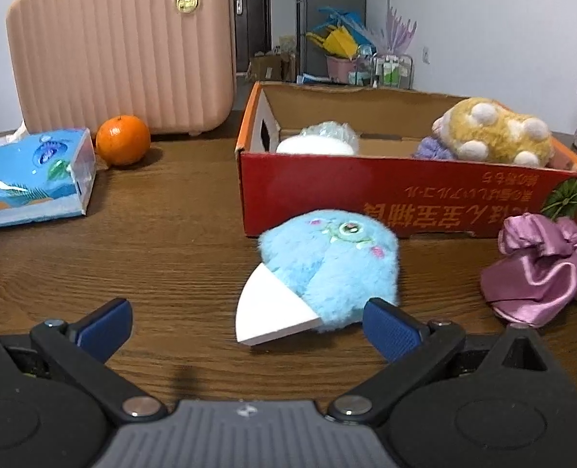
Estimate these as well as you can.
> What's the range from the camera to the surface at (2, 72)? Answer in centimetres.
204.2
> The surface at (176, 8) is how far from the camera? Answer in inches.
13.4
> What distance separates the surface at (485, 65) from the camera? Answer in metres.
1.151
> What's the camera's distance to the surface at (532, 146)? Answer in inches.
9.9
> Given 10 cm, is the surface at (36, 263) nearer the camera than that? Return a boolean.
False
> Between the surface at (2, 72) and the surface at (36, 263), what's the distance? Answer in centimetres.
307.4
